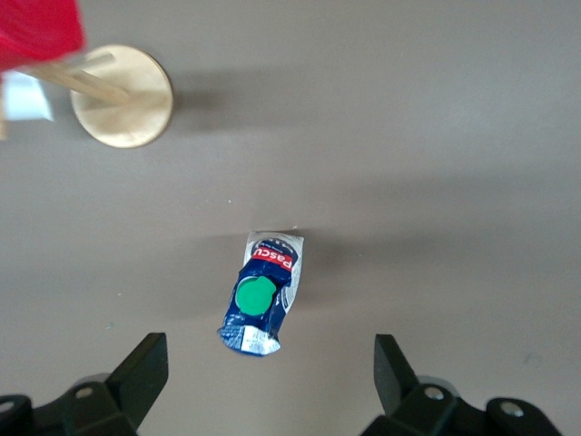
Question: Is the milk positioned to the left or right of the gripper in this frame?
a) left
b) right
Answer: a

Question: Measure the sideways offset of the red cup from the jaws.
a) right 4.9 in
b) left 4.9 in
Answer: b

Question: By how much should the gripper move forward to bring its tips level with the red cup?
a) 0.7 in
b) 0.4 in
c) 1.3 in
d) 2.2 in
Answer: c

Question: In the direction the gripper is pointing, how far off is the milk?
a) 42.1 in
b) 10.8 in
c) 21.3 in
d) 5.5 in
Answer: d

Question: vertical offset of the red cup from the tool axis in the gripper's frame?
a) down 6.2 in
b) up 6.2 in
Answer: b

